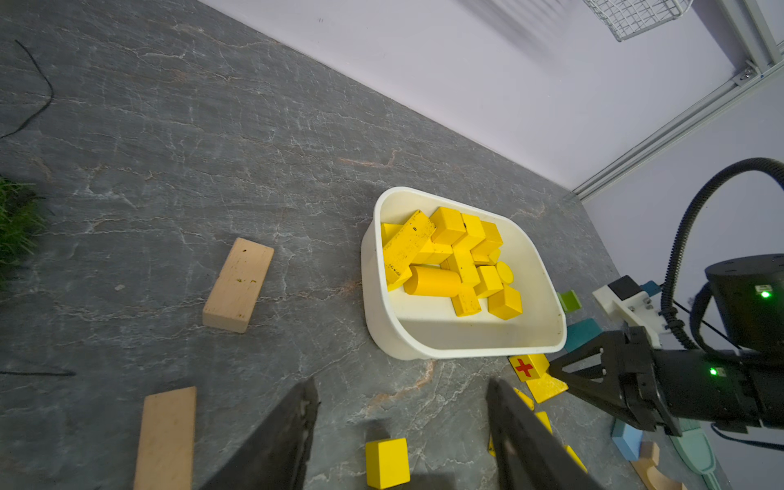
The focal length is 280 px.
the small yellow cube at column 488, row 286 offset from the jaw tips along pointing direction - 8.5 inches.
claw tip to the white tub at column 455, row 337 distance - 9.2 inches.
the small yellow cube at column 488, row 286 lateral position vs fingertips - Right 4.5 inches.
